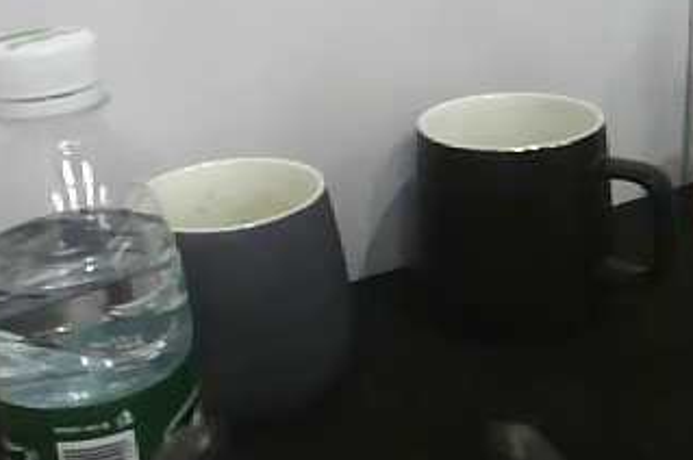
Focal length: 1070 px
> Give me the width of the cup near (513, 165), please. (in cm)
The cup near (513, 165): about 10.6 centimetres.
